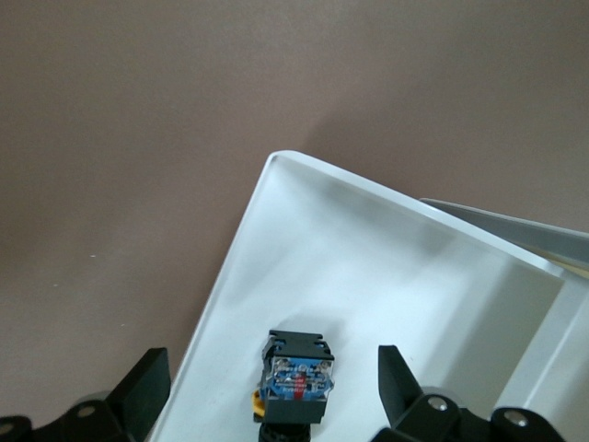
button position in the image ... (296, 372)
the surface at (454, 411) depth value (inches) ... 3.9
